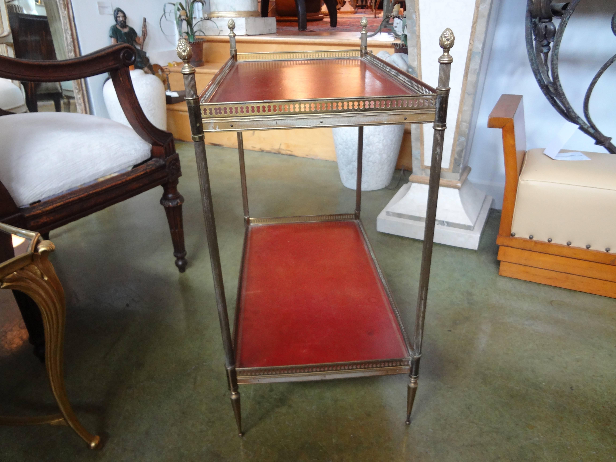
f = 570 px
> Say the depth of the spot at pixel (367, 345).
~118 cm
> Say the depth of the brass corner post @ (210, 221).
~97 cm
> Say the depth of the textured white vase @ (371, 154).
~205 cm
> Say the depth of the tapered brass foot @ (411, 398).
~112 cm
